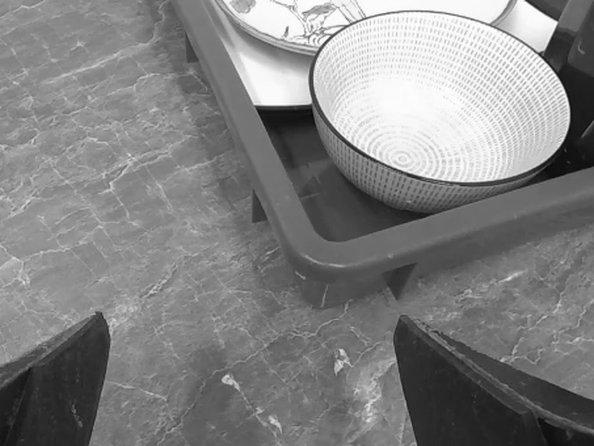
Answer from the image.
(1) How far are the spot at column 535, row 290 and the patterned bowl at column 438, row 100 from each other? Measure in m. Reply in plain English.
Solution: Straight-line distance, the spot at column 535, row 290 to the patterned bowl at column 438, row 100: 0.105 meters.
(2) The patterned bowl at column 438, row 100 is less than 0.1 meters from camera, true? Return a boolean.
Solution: False
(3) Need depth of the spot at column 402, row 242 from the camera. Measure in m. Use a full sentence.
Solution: The range from the camera to the spot at column 402, row 242 is 0.180 meters.
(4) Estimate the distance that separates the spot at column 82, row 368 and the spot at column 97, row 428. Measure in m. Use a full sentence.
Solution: The actual distance between the spot at column 82, row 368 and the spot at column 97, row 428 is close to 0.088 meters.
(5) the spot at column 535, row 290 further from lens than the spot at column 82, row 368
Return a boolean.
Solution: True
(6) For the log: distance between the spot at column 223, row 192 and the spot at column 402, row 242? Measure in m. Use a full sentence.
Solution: The distance from the spot at column 223, row 192 to the spot at column 402, row 242 is 0.117 meters.
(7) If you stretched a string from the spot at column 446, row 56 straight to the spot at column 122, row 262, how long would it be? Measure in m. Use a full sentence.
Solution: A straight line from the spot at column 446, row 56 to the spot at column 122, row 262 would be 0.187 meters long.
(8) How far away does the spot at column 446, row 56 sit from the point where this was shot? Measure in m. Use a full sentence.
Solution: The spot at column 446, row 56 lies at roughly 0.263 meters from the camera.
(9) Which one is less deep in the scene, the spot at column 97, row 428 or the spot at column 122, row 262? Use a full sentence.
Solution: Measured from the camera, the closer of the spot at column 97, row 428 and the spot at column 122, row 262 is the spot at column 97, row 428.
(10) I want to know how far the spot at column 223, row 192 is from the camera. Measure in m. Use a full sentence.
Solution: Seen from the camera, the spot at column 223, row 192 lies at a depth of 0.267 meters.
